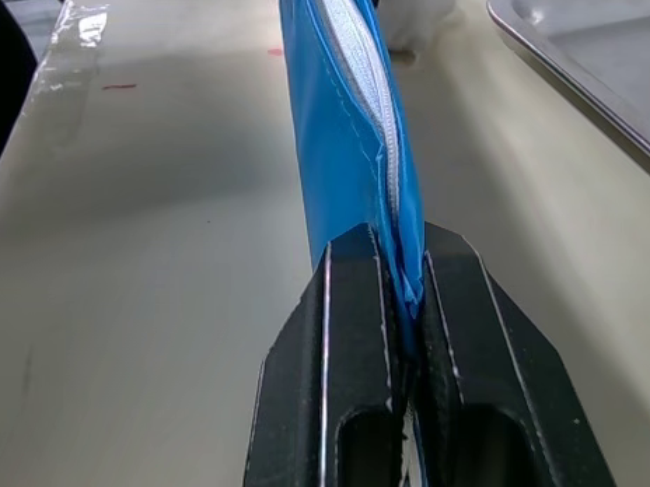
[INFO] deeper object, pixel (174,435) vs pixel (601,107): Pixel (601,107)
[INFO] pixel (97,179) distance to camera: 213 mm
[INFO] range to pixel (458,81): 249 mm
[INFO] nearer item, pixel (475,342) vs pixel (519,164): Pixel (475,342)
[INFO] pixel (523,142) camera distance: 217 mm
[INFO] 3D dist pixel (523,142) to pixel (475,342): 172 mm
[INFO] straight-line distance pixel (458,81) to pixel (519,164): 63 mm
